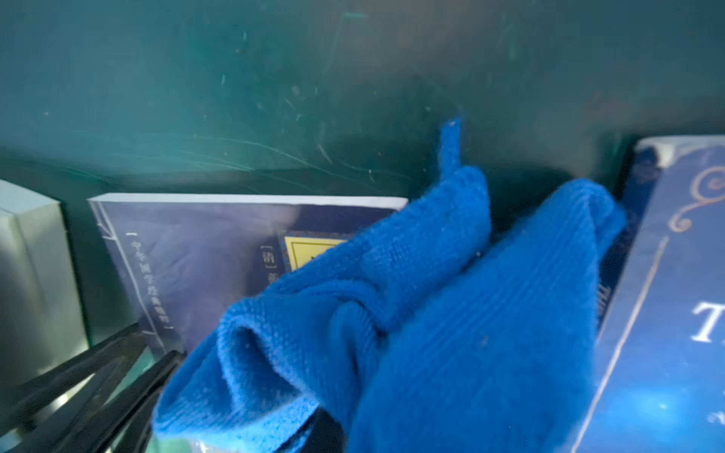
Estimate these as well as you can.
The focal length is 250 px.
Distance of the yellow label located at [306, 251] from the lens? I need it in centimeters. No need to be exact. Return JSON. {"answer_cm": 9}
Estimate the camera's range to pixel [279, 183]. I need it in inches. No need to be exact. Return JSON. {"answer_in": 4}
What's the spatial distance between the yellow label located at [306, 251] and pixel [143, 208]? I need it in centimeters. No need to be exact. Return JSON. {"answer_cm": 7}
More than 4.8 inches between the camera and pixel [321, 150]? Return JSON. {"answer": false}
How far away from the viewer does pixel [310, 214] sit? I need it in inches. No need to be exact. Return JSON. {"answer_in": 4}
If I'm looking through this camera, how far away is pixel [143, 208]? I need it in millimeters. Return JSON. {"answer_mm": 102}
